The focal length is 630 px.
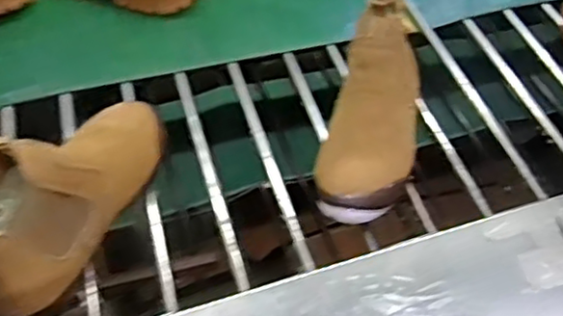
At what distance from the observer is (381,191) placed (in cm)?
66.3

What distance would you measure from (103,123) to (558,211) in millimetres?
508

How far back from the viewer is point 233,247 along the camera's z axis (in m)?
0.689

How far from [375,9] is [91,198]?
0.351 metres

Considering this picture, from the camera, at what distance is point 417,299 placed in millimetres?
574

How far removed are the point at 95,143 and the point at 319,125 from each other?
0.262 meters

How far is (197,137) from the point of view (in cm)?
81.4

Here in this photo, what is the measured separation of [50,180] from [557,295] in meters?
0.478

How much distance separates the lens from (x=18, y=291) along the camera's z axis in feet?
1.956

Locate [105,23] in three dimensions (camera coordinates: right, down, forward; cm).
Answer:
(-23.3, -18.0, 96.2)

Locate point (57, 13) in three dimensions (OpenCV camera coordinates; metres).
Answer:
(-0.302, -0.195, 0.988)

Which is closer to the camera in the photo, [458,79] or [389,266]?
[389,266]

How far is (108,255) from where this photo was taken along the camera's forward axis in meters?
1.110

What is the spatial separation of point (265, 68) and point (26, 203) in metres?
0.824

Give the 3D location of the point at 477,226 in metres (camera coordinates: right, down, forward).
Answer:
(0.205, 0.071, 0.633)

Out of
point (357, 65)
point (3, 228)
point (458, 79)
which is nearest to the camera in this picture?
point (3, 228)

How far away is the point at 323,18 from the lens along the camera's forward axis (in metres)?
0.971

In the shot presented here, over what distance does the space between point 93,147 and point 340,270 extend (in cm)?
28.5

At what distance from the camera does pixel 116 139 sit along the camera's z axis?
719mm

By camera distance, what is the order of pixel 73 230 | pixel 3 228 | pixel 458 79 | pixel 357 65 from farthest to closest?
pixel 458 79 > pixel 357 65 > pixel 73 230 > pixel 3 228

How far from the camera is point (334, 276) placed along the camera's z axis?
60.2cm

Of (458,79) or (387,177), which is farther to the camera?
(458,79)
